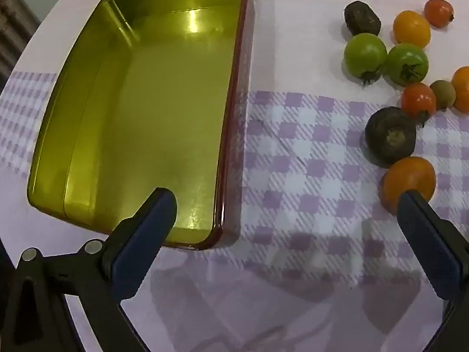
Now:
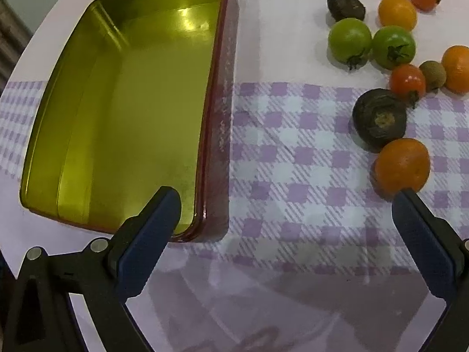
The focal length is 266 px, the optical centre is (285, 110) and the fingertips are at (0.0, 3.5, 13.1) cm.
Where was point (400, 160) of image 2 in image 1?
[408, 178]
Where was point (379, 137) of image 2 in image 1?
[389, 156]
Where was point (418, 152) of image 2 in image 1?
[425, 171]
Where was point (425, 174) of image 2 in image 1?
[430, 191]
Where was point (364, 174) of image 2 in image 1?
[372, 188]
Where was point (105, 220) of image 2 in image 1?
[111, 222]
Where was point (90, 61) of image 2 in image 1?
[100, 57]
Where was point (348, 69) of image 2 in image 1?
[362, 84]
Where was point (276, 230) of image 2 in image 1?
[286, 239]
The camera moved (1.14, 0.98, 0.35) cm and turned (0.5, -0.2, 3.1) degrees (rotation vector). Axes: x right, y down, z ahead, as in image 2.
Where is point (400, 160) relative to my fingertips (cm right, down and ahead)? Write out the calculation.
Match in image 1: (408, 178)
Lens distortion: too large to triangulate
Depth ≈ 14.2 cm
Right of the camera ≈ 6.7 cm
Down from the camera ≈ 2.9 cm
From the fingertips = (right, down, depth) - fingertips = (6.7, 2.9, 14.2) - (0.0, 3.5, 13.1) = (6.7, -0.6, 1.1) cm
Between the fingers? no
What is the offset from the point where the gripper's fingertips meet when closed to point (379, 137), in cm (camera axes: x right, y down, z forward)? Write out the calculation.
Match in image 1: (389, 156)
Lens distortion: small
Without the rotation = (389, 156) rotated by (-0.5, 0.2, -3.1) degrees = (393, 153)
Parallax in y = 153 - 137 = 16 px
Pixels from centre = 153 - 110 = 43 px
Depth = (focal length × move down - pixels from centre × move ahead) / parallax = (266 × 0.98 - 43 × 0.35) / 16 = (260.68 - 15.05) / 16 = 245.63 / 16 = 15.4 cm
Right of the camera ≈ 5.7 cm
Down from the camera ≈ 1.7 cm
From the fingertips = (right, down, depth) - fingertips = (5.7, 1.7, 15.4) - (0.0, 3.5, 13.1) = (5.7, -1.8, 2.3) cm
Between the fingers? no
